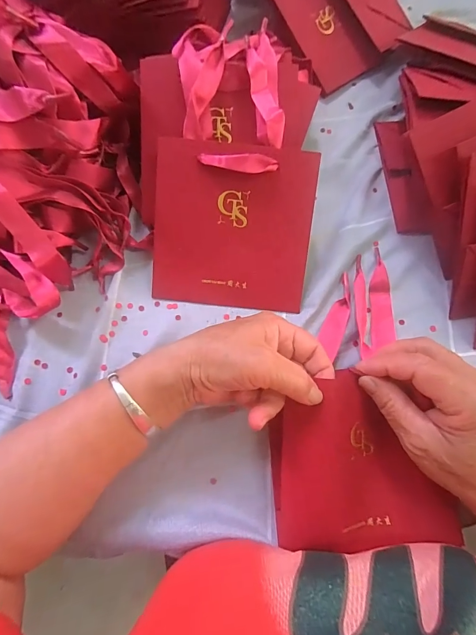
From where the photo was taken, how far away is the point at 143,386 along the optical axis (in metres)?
0.223

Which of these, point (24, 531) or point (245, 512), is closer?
point (24, 531)

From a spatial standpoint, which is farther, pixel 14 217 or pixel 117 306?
pixel 117 306

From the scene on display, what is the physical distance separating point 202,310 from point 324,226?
0.480ft

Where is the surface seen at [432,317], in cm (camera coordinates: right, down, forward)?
(18.1, 0.0, 30.9)

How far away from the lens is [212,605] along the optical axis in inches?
7.84

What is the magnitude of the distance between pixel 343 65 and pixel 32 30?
32.1 cm

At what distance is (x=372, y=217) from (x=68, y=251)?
0.298m

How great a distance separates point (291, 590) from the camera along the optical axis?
197mm

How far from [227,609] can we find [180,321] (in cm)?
20.6

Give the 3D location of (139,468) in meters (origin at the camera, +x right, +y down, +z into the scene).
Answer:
(-0.080, 0.122, 0.266)

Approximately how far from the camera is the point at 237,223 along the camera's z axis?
292mm

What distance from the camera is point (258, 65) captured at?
11.09 inches

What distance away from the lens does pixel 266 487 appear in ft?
0.873

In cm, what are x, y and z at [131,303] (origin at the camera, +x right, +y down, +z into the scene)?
(-9.9, -1.3, 30.9)

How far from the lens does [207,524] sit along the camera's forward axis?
9.69 inches

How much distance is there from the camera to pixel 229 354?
0.212 m

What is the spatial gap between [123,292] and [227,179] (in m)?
0.139

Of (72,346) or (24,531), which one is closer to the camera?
(24,531)

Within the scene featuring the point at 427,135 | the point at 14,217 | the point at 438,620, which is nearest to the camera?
the point at 438,620

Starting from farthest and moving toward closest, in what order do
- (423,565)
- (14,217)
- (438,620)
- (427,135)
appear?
1. (427,135)
2. (14,217)
3. (423,565)
4. (438,620)

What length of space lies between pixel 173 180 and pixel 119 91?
8.7cm

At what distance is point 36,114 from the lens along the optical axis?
237 mm
